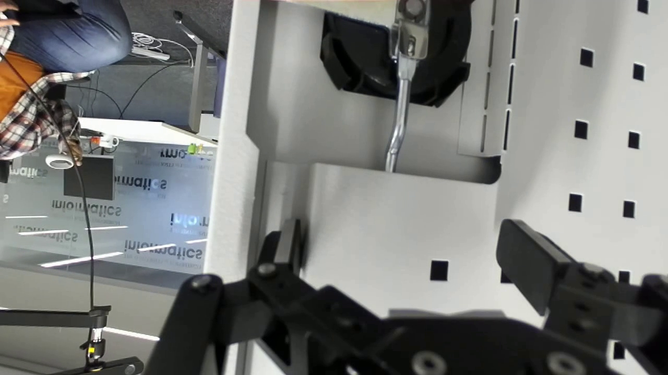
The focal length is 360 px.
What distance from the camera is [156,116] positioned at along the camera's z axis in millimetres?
3091

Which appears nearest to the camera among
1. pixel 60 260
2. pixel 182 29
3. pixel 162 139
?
pixel 182 29

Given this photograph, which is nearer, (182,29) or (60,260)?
(182,29)

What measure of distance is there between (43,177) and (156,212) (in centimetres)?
126.4

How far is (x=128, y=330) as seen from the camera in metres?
3.052

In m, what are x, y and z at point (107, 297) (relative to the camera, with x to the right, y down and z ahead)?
(-1.934, 0.969, 3.125)

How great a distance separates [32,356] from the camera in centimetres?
322.1

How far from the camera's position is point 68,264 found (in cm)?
325.8

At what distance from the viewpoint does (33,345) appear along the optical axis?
3232 mm

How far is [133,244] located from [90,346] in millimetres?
2694

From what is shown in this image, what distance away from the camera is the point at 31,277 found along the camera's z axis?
3.320 m

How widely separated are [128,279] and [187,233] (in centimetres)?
68.8

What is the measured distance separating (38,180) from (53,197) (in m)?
0.243

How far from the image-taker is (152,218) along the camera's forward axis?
3129 mm

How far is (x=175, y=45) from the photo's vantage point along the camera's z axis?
107.80 inches

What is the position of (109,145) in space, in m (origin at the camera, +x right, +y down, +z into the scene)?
(-1.686, -0.324, 2.751)

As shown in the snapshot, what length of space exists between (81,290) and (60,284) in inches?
9.64

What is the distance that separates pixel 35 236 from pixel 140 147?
1359 mm

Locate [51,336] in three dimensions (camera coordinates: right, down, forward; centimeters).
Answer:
(-248.1, 133.9, 320.3)

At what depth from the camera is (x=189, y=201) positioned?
3.074 metres

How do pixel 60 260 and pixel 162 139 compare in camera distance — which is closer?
pixel 162 139

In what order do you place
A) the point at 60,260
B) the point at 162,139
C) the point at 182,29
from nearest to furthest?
1. the point at 182,29
2. the point at 162,139
3. the point at 60,260
